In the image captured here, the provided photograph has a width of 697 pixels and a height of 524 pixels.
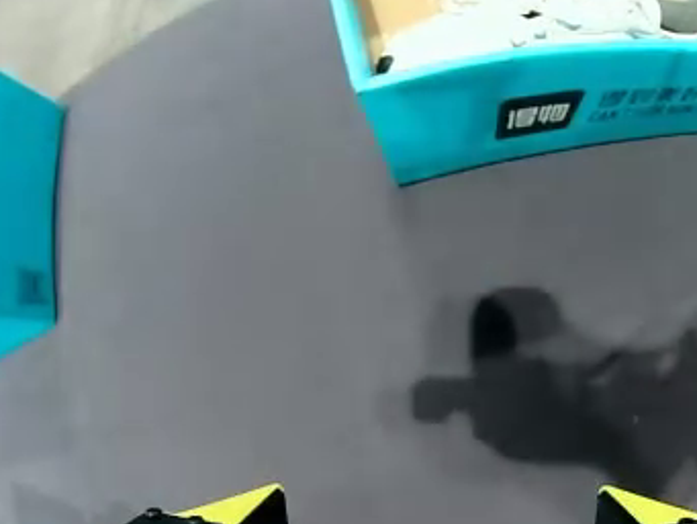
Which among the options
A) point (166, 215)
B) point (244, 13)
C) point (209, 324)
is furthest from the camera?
point (244, 13)

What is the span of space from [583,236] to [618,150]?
8.7cm

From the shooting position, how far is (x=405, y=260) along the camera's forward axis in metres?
0.327

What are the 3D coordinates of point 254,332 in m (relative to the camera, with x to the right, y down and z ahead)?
(-0.079, 0.056, 0.349)

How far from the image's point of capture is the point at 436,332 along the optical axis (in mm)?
312

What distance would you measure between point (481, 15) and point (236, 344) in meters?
0.319

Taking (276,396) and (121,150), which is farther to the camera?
(121,150)

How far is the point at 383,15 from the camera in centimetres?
37.4

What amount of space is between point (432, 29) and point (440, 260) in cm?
18.0

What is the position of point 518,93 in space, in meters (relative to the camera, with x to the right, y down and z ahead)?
(0.092, -0.101, 0.223)

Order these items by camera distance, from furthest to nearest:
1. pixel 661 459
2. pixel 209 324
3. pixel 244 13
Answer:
pixel 244 13
pixel 209 324
pixel 661 459

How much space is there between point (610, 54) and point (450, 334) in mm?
222

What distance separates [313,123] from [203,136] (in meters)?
0.117

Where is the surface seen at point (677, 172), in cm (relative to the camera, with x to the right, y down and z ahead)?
(27.1, -9.1, 28.5)

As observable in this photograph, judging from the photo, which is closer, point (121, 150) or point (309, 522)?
point (309, 522)

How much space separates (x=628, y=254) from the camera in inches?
11.23

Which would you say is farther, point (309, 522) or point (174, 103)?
point (174, 103)

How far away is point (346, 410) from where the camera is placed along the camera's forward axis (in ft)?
1.044

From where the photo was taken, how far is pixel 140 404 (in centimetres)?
36.9

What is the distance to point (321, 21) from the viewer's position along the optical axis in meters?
0.397

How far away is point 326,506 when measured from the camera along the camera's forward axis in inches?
12.14

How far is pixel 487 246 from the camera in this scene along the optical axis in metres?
0.314

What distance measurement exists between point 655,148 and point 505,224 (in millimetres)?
157
